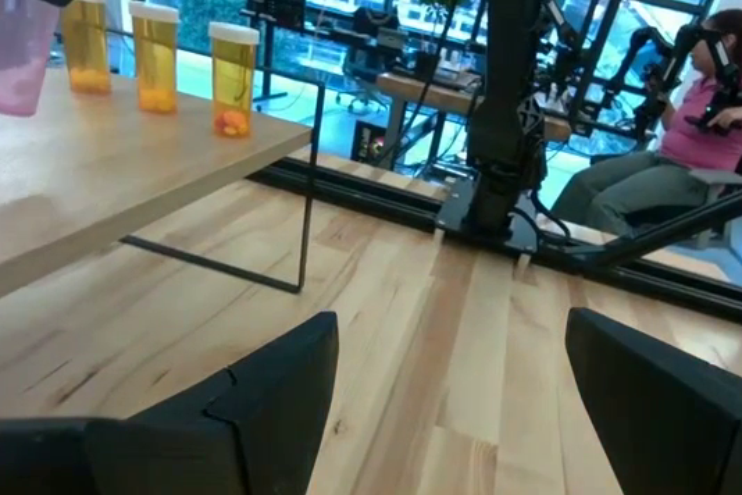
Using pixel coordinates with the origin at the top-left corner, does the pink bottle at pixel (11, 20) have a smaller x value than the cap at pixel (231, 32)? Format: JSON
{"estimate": "yes"}

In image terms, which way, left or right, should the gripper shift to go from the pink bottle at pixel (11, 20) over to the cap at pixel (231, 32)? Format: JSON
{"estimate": "right"}

